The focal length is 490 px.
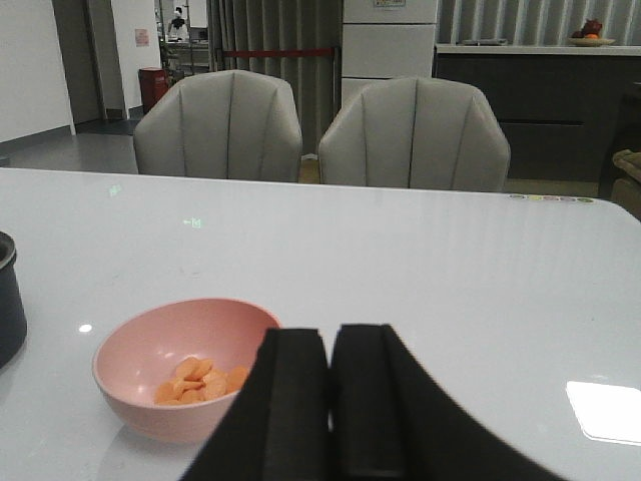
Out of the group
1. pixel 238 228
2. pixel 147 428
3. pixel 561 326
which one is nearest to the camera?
pixel 147 428

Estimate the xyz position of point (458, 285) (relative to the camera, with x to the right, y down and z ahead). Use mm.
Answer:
(161, 64, 566)

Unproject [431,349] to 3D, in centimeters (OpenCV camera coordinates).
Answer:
(10.4, 11.0, 45.4)

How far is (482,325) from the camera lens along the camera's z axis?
49.1 cm

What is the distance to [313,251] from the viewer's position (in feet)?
2.141

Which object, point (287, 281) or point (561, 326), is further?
point (287, 281)

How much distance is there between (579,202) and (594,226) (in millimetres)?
109

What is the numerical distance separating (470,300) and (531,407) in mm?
163

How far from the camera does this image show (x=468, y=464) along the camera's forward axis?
6.9cm

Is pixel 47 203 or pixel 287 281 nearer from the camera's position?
pixel 287 281

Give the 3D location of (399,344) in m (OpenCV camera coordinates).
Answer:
(0.017, 0.024, 0.104)

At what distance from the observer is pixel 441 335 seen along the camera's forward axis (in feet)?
1.556

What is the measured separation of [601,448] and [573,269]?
30.4cm

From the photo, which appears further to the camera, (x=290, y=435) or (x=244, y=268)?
(x=244, y=268)

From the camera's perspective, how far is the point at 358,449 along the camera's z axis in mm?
80

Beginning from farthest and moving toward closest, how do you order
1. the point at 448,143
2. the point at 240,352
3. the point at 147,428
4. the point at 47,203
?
1. the point at 448,143
2. the point at 47,203
3. the point at 240,352
4. the point at 147,428

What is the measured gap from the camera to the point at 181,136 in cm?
141.8

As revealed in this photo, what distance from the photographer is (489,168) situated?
1.194 metres

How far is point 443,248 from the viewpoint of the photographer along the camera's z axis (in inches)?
26.15

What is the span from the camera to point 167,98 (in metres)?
1.400

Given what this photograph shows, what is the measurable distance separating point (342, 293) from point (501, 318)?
0.546 feet

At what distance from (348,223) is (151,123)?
33.11 inches

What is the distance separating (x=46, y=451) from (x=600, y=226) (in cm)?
73.5
